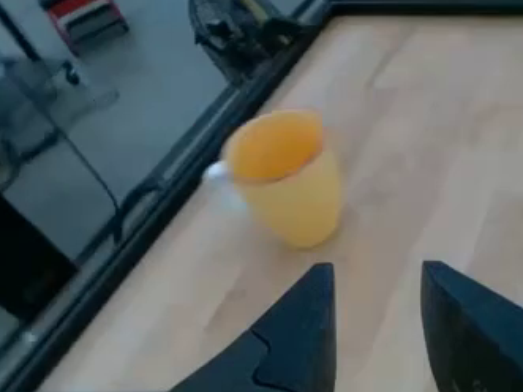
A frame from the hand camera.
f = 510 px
Measured against the claw, the cup @ [278, 141] lies left.
In the pointing direction, the distance still to close between the jaws and the cup @ [278, 141] is 327mm.
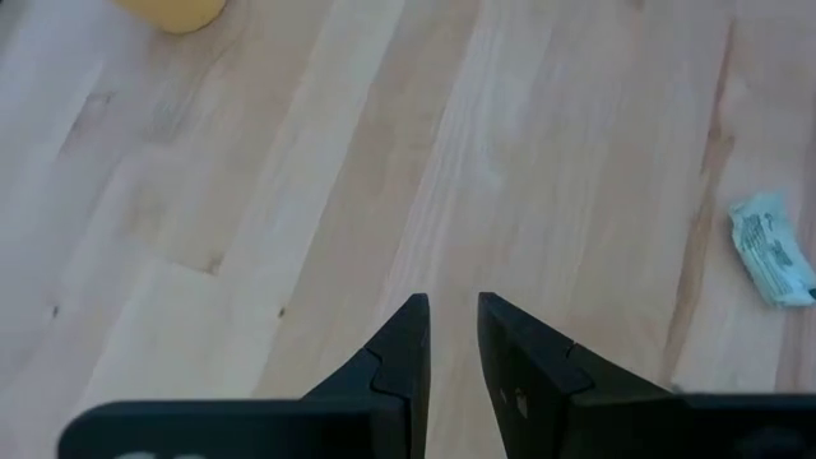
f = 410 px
Measured against the claw, the green-and-white packet @ [780, 269] lies right.
In the pointing direction, the distance still to close between the jaws and the green-and-white packet @ [780, 269] is 79mm.
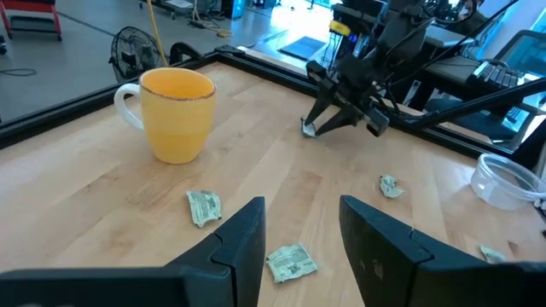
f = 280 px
Measured against the claw, the cup @ [171, 103] lies left.
In the pointing direction, the distance still to close between the jaws and the cup @ [171, 103] is 201mm.
